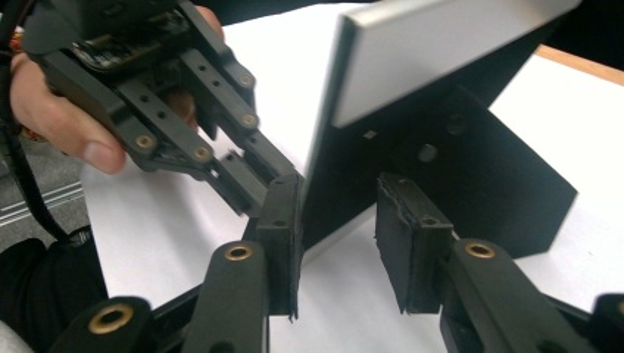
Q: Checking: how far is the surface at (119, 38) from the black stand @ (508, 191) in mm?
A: 204 mm
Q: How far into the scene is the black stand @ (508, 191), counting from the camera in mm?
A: 160 mm
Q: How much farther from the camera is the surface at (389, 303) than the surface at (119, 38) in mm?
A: 24 mm
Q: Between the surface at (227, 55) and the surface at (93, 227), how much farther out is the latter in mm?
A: 44 mm
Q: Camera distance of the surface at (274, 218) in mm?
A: 74 mm
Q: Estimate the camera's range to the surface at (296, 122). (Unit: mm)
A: 294 mm
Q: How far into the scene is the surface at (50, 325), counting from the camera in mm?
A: 242 mm
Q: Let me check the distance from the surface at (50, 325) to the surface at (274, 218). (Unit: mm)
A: 274 mm
